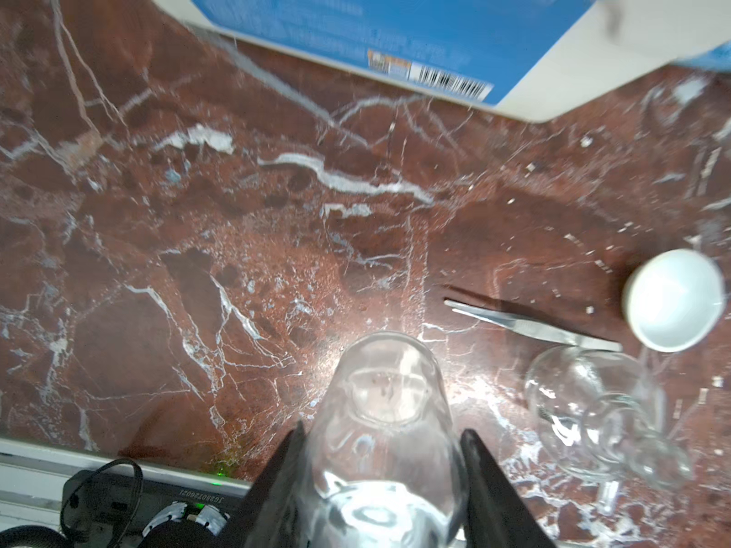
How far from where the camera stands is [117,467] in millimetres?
251

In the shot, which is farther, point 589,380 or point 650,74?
point 650,74

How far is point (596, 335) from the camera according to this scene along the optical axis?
224mm

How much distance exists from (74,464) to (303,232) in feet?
0.809

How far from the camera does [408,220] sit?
0.222m

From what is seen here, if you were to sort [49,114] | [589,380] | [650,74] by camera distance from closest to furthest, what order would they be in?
[589,380], [650,74], [49,114]

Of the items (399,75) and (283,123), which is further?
(283,123)

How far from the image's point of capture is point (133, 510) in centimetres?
24.2

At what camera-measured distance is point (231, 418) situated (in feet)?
0.802

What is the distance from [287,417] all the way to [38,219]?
0.223m

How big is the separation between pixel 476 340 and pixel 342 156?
16.0 centimetres

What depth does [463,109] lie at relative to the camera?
0.697ft

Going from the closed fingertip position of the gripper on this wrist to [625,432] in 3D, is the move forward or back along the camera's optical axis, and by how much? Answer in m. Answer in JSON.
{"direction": "forward", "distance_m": 0.065}

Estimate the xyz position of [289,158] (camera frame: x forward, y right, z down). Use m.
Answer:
(0.221, -0.053, -0.076)

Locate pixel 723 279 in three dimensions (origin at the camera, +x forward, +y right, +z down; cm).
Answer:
(21.5, 26.9, 0.4)

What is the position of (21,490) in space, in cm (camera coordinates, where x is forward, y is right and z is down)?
(25.7, -26.7, 15.8)

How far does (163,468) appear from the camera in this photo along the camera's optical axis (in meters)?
0.251

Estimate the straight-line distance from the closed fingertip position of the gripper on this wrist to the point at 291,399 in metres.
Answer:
0.163

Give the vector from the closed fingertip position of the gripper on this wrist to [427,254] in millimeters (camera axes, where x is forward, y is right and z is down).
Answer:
(130, 41, -64)

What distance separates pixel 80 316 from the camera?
0.789ft

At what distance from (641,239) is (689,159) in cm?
6.1

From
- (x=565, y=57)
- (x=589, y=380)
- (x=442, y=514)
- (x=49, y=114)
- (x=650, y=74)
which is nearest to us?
(x=442, y=514)

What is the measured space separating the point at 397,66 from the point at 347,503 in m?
0.198

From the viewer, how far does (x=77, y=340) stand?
0.243m

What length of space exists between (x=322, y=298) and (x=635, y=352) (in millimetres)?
241

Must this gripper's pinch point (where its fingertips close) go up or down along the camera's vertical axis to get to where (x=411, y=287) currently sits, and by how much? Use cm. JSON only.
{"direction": "up", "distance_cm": 4.1}

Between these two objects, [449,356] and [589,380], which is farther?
[449,356]
